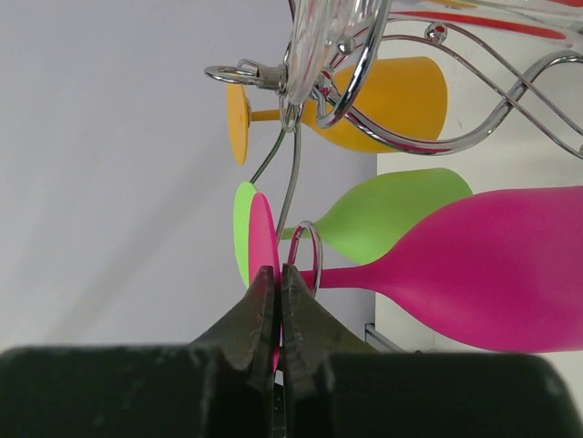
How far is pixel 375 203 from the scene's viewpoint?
11.03 inches

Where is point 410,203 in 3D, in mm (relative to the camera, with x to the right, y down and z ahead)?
(82, -10, 275)

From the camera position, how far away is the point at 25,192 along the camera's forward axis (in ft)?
2.260

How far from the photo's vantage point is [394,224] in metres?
0.271

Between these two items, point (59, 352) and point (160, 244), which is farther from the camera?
point (160, 244)

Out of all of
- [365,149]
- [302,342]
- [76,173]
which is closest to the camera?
[302,342]

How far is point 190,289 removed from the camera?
786 millimetres

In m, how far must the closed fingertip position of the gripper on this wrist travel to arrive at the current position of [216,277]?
0.673

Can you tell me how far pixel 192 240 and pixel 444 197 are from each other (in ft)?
1.934

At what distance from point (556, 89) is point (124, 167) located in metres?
0.673

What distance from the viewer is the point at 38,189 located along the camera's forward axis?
694mm

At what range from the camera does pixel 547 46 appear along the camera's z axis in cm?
44.0

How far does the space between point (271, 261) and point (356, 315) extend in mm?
795

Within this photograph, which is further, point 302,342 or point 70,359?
point 302,342

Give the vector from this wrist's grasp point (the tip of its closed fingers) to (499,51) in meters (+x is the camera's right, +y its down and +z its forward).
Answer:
(0.272, -0.235, 0.361)

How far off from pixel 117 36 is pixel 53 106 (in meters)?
0.172

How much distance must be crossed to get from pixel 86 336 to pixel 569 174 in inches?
31.72

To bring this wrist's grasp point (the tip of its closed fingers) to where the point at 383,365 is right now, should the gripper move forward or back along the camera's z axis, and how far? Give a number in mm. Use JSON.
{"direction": "back", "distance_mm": 117}

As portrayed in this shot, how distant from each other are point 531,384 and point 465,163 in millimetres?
597

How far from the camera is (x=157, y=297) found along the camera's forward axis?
770 mm

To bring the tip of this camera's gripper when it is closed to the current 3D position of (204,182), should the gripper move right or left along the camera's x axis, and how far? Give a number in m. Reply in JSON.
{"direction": "left", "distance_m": 0.168}

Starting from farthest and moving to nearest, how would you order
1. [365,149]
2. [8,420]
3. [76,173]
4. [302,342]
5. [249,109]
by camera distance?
[76,173] > [365,149] > [249,109] > [302,342] > [8,420]

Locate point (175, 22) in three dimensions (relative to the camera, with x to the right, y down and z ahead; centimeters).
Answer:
(-22.0, -37.0, 73.6)

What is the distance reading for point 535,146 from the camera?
1.492 feet

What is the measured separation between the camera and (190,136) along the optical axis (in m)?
0.758

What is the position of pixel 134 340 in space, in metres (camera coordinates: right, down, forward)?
(-0.312, 0.241, 0.766)

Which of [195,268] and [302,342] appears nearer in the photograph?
[302,342]
